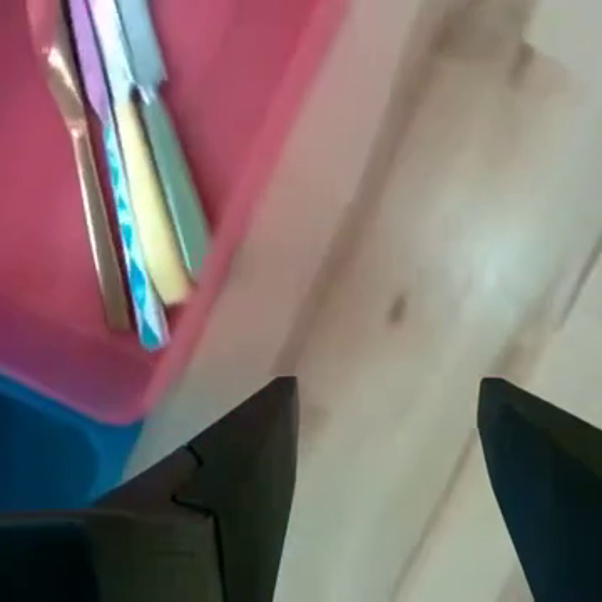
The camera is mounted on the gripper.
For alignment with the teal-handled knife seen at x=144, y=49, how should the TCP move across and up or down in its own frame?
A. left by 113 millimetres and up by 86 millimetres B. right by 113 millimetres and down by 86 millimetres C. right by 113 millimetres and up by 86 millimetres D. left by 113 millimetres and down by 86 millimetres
A. left by 113 millimetres and up by 86 millimetres
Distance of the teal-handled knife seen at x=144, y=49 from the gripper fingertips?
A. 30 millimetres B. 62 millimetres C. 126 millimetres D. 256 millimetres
D. 256 millimetres
